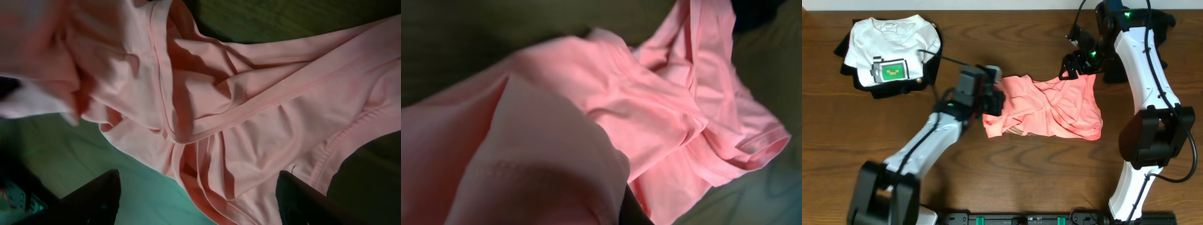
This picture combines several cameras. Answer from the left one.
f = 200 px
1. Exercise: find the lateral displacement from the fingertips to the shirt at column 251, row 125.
My estimate is 0.057 m right.
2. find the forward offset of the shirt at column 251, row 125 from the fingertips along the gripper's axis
Estimated 0.125 m.
